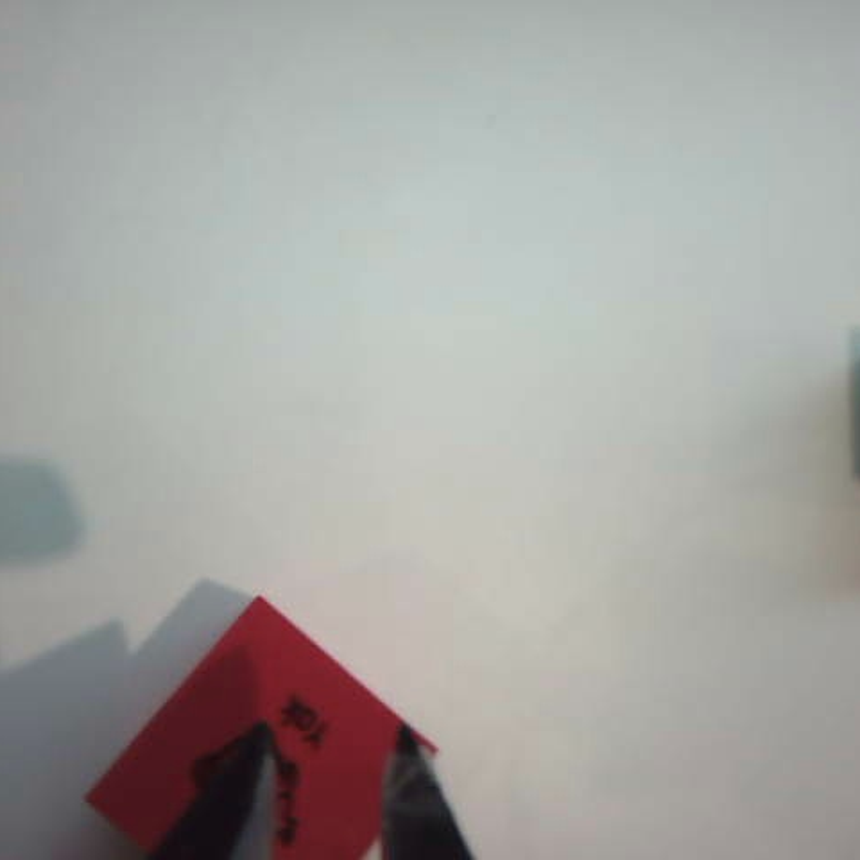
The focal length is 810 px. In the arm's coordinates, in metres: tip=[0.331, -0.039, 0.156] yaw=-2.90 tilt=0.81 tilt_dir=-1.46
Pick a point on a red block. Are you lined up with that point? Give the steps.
Red block: pixel (249, 670)
Spot straight below the gripper: (311, 724)
Gap right in the image ≈ -0.013 m
Gap up in the image ≈ 0.009 m
Image right, in the arm's axes = (cos(yaw), sin(yaw)) = (cos(-2.90), sin(-2.90)) = (-0.971, -0.239)
Image up, in the arm's axes = (-sin(yaw), cos(yaw)) = (0.239, -0.971)
Move = gap right × image right + gap up × image up = -0.013 × (-0.971, -0.239) + 0.009 × (0.239, -0.971) = (0.015, -0.006) m
New position = tip + move = (0.331, -0.039) + (0.015, -0.006) = (0.346, -0.045) m
Length of the move = √(0.015² + (-0.006)²) = 0.016 m
Lined up (within 0.02 m)? 0.016 < 0.02, so yes
